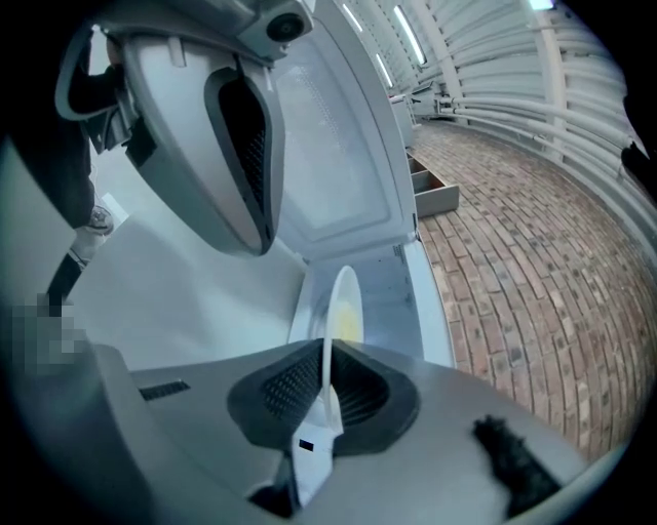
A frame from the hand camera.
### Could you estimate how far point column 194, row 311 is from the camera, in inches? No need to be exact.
I'd say 6 inches.

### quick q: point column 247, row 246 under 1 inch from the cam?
No.

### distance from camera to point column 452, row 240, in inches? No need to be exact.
22 inches, roughly.

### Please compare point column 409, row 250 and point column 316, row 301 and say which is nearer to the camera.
Point column 409, row 250 is the nearer one.

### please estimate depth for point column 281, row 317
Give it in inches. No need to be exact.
Close to 10 inches.

